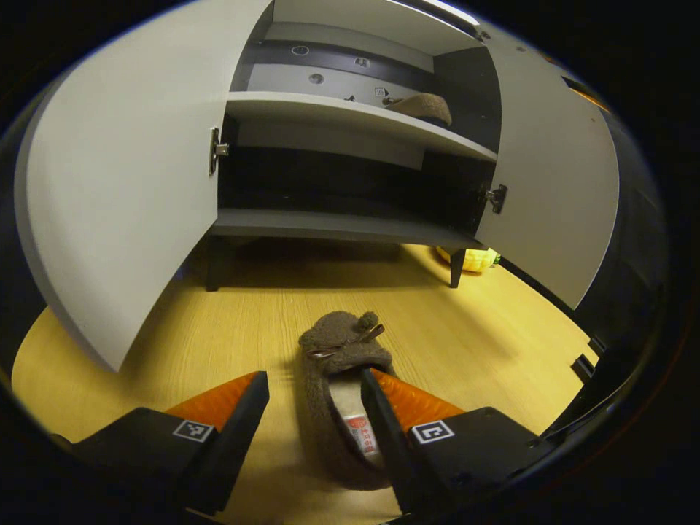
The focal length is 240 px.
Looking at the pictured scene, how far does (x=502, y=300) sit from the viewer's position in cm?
43.6

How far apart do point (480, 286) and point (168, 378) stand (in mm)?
579

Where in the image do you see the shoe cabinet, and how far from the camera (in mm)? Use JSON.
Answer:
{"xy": [354, 109], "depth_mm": 240}

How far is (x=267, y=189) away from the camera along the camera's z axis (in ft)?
1.570

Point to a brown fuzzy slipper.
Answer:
[340,380]

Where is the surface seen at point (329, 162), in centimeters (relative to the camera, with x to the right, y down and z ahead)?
(-4.3, -27.2, 50.9)

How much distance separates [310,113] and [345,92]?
267 millimetres

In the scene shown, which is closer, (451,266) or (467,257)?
(451,266)

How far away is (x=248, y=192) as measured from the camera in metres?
0.433

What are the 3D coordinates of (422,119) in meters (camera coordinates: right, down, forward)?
(0.133, -0.272, 0.311)

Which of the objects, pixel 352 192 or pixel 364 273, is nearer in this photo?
pixel 364 273

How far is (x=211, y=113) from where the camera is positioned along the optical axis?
154 millimetres

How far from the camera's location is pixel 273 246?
0.460m

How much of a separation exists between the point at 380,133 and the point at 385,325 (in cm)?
41.0

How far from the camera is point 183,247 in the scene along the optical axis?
0.152m

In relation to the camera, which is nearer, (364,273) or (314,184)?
(364,273)

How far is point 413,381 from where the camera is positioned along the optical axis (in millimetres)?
220

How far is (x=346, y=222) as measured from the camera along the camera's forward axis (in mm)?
336

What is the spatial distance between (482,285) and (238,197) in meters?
0.559

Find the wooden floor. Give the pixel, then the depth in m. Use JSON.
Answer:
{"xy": [230, 327], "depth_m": 0.241}
